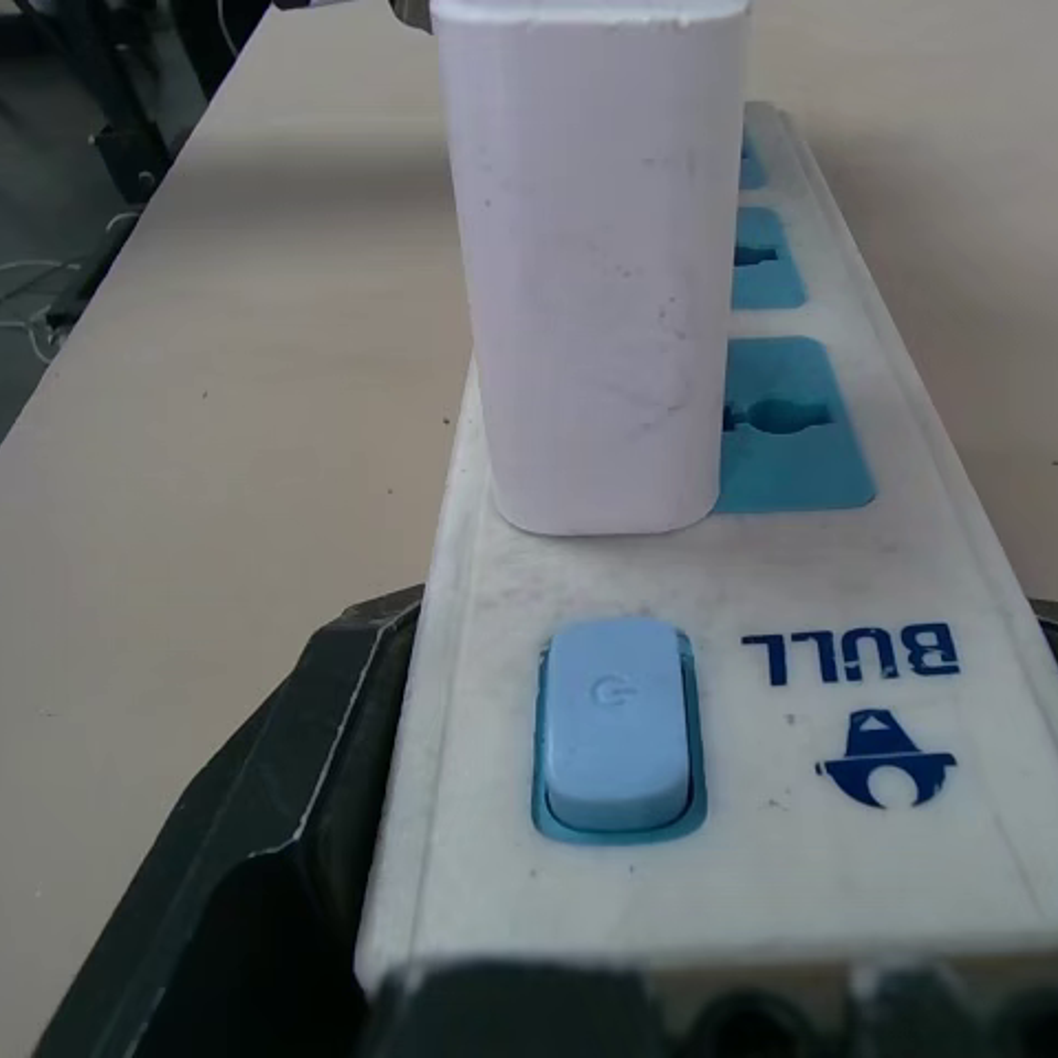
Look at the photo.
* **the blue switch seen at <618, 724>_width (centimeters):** 1.1
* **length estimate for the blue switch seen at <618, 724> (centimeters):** 1.7
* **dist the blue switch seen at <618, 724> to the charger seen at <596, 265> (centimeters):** 3.5
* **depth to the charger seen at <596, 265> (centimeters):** 6.8
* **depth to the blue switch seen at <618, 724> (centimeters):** 6.6
